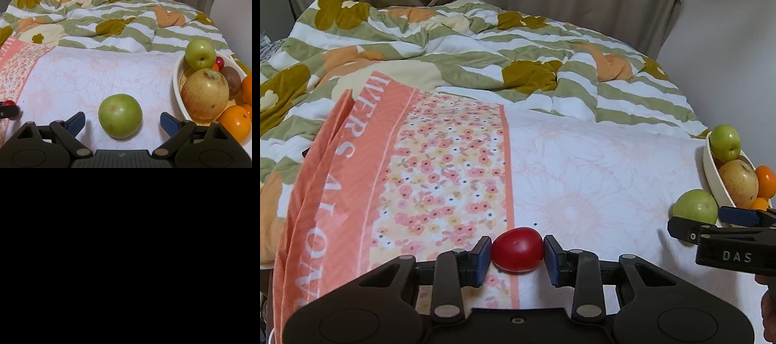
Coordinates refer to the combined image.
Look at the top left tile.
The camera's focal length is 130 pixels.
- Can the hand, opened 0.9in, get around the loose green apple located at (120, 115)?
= no
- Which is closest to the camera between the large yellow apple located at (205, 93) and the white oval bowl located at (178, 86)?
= large yellow apple
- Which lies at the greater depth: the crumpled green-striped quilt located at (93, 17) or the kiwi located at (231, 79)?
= crumpled green-striped quilt
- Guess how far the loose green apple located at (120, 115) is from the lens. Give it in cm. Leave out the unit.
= 13.6
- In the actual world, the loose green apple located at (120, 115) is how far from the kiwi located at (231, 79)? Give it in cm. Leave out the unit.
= 19.6
